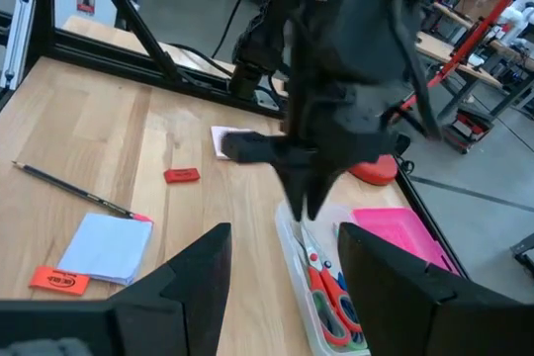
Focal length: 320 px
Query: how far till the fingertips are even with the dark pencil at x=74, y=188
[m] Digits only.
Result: 0.259
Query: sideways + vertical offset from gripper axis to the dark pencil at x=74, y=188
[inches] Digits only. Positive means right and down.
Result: [-8.9, 3.5]
